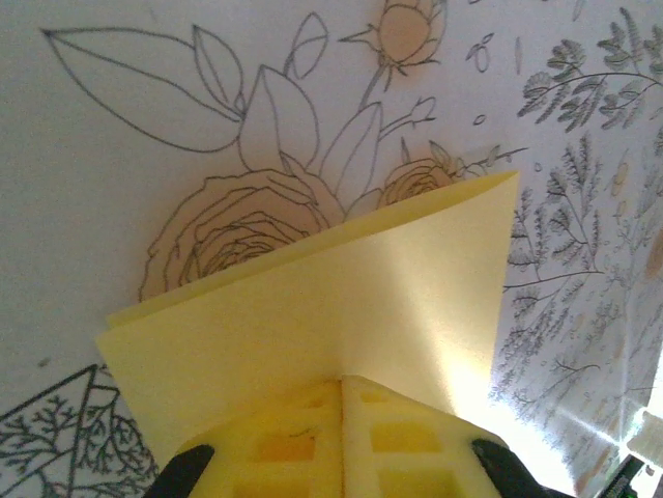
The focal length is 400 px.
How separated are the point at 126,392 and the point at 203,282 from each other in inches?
0.85

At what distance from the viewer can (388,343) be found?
94 millimetres

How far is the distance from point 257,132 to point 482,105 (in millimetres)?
60

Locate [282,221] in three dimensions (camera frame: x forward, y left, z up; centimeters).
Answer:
(7.4, 1.0, 0.5)

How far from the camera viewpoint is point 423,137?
0.089 metres

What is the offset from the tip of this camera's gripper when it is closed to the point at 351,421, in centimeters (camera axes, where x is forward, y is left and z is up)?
(-2.4, -0.1, 0.4)

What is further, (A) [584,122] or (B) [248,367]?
(A) [584,122]

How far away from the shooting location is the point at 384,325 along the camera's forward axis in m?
0.091

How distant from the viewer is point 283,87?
0.066m

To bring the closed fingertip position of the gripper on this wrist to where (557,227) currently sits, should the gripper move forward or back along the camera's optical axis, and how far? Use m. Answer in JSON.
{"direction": "forward", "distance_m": 0.049}

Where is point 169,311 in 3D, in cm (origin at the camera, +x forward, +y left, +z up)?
(6.2, 2.6, -1.0)

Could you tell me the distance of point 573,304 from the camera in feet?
0.579

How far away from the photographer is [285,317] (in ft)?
0.242

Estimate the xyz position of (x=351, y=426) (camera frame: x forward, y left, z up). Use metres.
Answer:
(0.068, -0.003, -0.030)

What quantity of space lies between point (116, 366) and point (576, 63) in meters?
0.138

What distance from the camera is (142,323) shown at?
61mm

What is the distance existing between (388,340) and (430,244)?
0.079ft

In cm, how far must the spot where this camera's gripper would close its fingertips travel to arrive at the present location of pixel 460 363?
4.5

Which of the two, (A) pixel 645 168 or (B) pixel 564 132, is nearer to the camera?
(B) pixel 564 132

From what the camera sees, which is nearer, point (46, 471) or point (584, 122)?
point (46, 471)

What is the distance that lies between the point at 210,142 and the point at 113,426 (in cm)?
5.0

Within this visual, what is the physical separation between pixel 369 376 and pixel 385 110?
0.059m

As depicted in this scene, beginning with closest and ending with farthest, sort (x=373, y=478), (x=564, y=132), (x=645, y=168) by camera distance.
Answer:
(x=373, y=478), (x=564, y=132), (x=645, y=168)

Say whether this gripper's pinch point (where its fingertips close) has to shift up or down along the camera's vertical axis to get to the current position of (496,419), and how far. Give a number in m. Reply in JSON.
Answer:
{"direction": "down", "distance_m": 0.036}

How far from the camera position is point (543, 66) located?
10.7cm

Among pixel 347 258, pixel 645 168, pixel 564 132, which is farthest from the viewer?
pixel 645 168

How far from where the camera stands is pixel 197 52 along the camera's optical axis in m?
0.056
